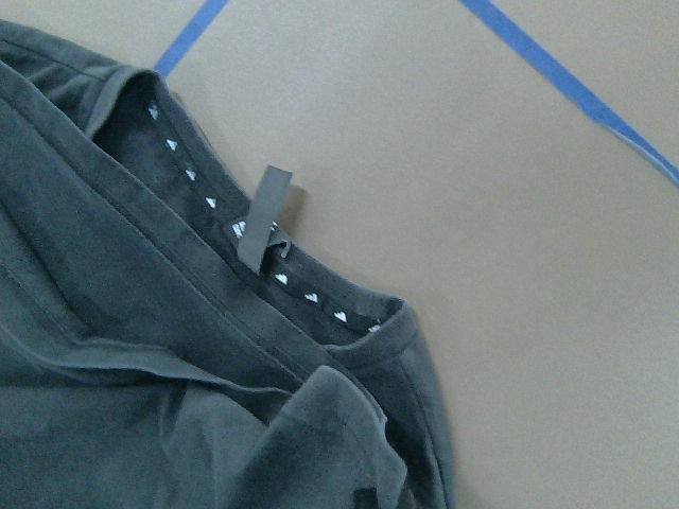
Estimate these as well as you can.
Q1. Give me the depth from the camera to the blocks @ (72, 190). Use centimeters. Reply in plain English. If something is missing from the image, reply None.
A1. None

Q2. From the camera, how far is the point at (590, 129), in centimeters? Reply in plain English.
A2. Maybe 24.3 centimetres.

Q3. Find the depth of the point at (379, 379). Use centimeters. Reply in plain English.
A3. Looks like 24.8 centimetres.

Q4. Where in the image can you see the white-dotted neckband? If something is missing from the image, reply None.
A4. (309, 297)

